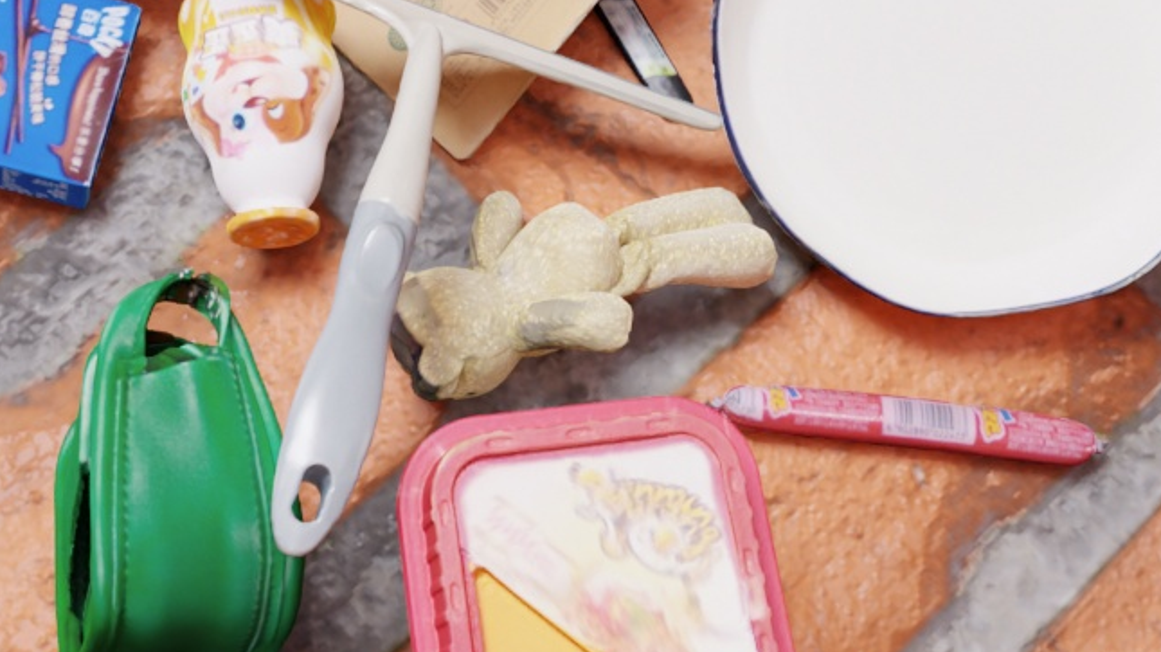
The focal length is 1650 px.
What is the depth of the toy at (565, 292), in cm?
62.9
